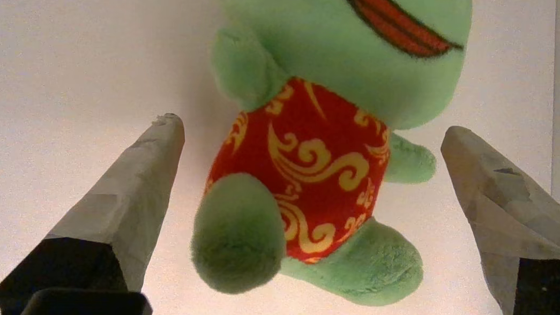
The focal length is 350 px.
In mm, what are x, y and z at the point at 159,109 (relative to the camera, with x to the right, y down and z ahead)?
(-70, -28, 201)

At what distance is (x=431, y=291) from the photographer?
0.819ft

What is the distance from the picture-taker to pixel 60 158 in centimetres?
18.8

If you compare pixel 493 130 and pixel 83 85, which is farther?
pixel 493 130

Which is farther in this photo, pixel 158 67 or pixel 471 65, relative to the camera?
pixel 471 65

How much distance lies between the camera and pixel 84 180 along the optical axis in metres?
0.191

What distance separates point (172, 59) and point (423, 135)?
17.3 cm

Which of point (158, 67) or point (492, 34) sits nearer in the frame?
point (158, 67)

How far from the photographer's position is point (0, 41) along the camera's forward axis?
0.181m

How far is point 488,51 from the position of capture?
26.4cm

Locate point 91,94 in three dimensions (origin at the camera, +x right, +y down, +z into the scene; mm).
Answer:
(-106, -36, 192)

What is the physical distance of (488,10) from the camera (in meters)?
0.265

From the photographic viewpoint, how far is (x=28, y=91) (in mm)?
184

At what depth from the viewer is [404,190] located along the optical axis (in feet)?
0.793

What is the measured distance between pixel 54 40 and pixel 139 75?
0.154 ft

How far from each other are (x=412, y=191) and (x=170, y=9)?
19.9 centimetres

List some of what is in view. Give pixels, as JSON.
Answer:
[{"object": "green frog", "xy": [334, 116]}]

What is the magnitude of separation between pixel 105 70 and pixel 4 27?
0.054 meters
